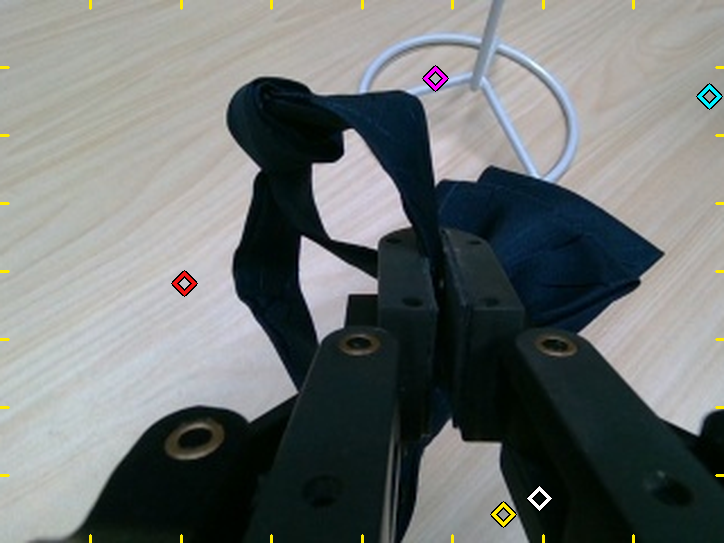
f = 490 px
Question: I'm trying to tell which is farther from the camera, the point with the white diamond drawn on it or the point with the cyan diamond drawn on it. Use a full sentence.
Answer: Between the point with the white diamond drawn on it and the point with the cyan diamond drawn on it, the more distant from the lens is the point with the cyan diamond drawn on it.

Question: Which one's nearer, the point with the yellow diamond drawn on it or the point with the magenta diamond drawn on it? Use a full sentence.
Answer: Between the point with the yellow diamond drawn on it and the point with the magenta diamond drawn on it, the lens is nearest to the point with the yellow diamond drawn on it.

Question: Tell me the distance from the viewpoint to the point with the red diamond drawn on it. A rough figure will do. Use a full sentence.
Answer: The distance between the lens and the point with the red diamond drawn on it is 25 centimeters.

